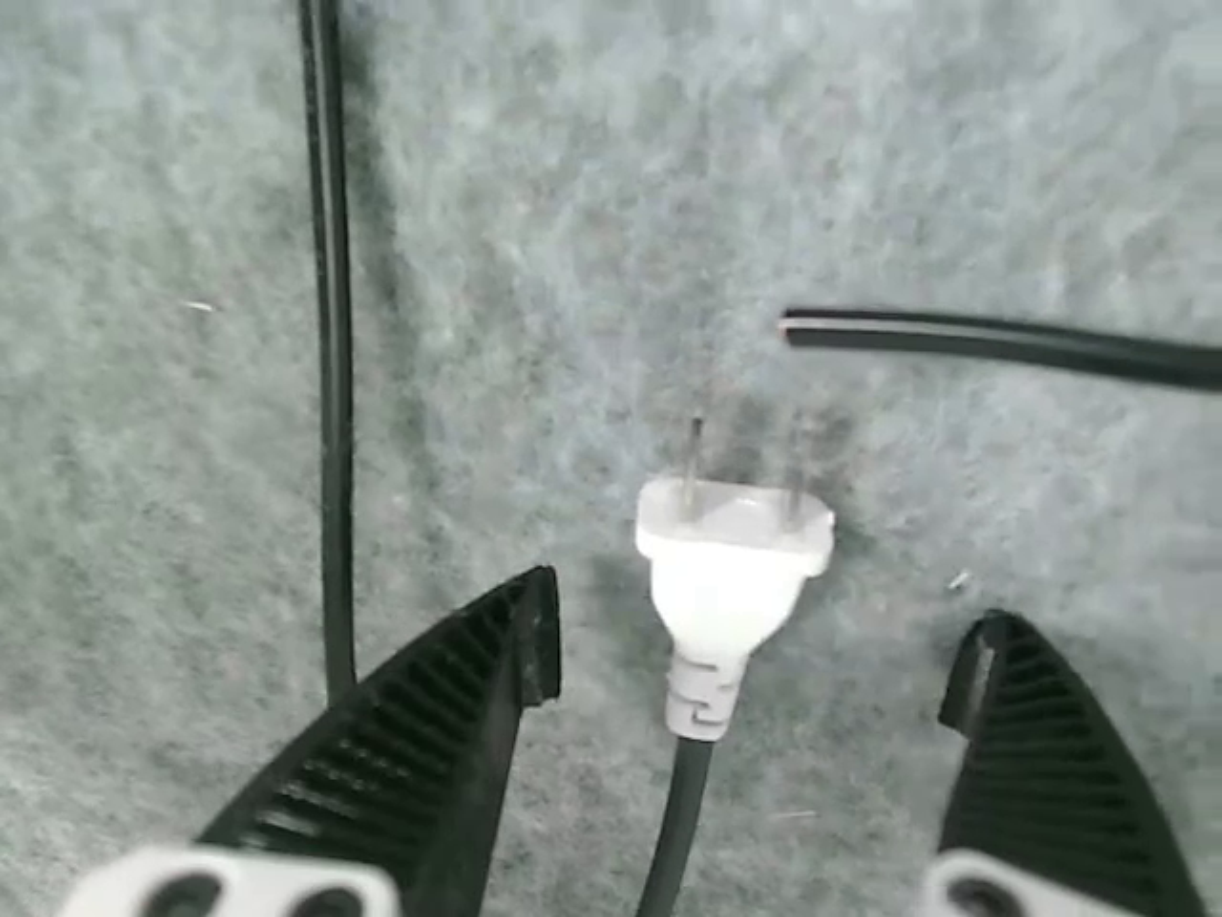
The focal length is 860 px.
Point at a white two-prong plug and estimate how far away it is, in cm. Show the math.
Location: (732, 549)
Opposite edges: (637, 548), (774, 632)
Size in the image = √((774 − 637)² + (632 − 548)²) = 161 px
Physical size ≈ 2.2 cm
Distance = focal length × physical size ÷ size in the image = 860 × 2.2 ÷ 161 = 11.8 cm
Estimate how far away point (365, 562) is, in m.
0.138
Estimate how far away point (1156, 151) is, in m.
0.086
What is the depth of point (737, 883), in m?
0.148
